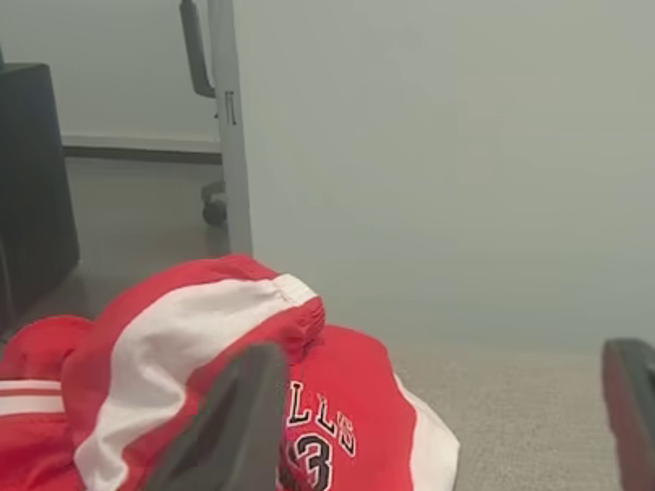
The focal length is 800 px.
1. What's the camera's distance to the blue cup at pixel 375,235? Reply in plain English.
I can't tell, because I don't see any blue cup.
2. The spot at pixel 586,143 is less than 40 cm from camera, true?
no
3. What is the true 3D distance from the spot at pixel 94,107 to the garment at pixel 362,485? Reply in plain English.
Approximately 333.6 cm.
